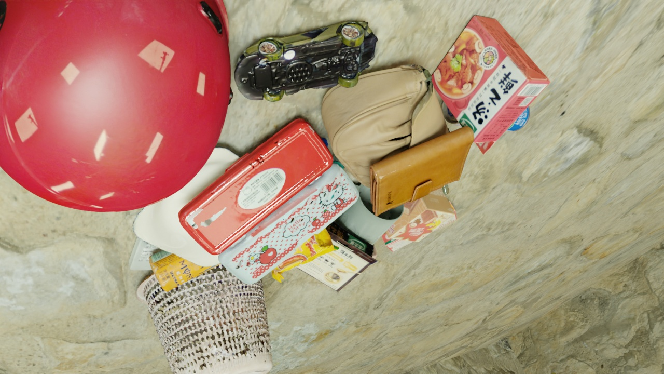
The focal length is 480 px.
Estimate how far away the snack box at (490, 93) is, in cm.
58.6
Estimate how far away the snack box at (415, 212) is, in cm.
85.1
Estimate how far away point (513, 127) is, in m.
0.663
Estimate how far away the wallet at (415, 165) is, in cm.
60.4
